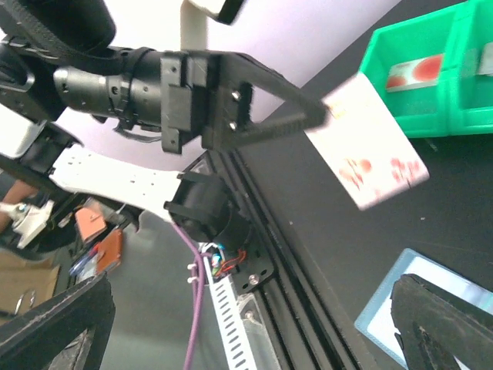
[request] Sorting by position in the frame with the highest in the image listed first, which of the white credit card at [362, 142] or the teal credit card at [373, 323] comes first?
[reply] the white credit card
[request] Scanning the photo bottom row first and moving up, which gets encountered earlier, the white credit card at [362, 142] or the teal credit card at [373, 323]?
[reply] the teal credit card
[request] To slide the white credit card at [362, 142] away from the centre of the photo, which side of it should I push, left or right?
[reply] left
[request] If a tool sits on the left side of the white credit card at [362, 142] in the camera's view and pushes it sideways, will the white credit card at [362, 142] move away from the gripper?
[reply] yes
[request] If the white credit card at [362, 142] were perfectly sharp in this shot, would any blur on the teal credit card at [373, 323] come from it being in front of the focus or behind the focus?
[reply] behind the focus
